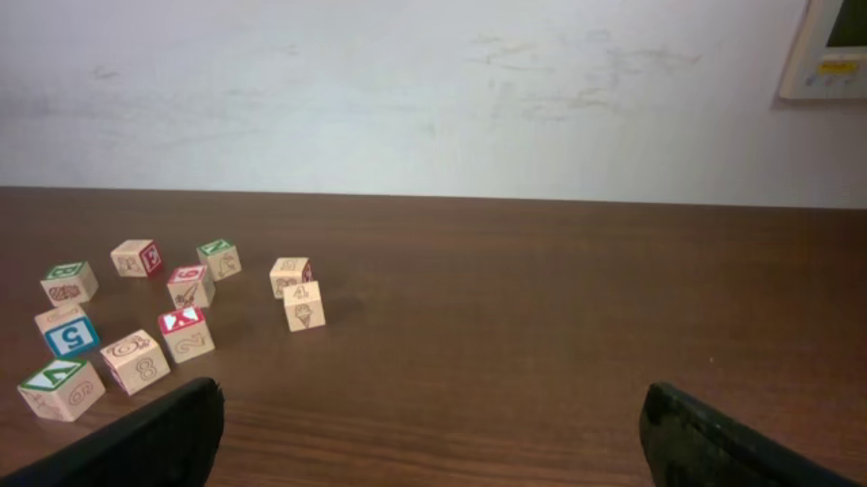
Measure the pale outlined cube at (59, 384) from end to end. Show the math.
Real size ≈ 4.2 cm
Endpoints: (46, 365), (80, 414)
Size in the image = sqrt((80 - 46)^2 + (414 - 365)^2) = 60 px
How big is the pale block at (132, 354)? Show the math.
Real size ≈ 4.0 cm
Endpoints: (124, 338), (149, 385)
Size in the image = sqrt((149 - 124)^2 + (385 - 338)^2) = 53 px
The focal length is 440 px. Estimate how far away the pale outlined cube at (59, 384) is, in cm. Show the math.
Distance from the camera = focal length * real size / size in the image = 440 * 4.2 / 60 = 30.8 cm
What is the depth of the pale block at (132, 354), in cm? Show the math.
Distance from the camera = focal length * real size / size in the image = 440 * 4.0 / 53 = 33.2 cm
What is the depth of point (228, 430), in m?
0.29
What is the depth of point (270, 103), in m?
0.61
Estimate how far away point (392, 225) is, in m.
0.56
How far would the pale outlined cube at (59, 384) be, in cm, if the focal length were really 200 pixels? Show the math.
Distance from the camera = focal length * real size / size in the image = 200 * 4.2 / 60 = 14.0 cm
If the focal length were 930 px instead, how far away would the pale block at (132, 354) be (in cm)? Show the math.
Distance from the camera = focal length * real size / size in the image = 930 * 4.0 / 53 = 70.2 cm
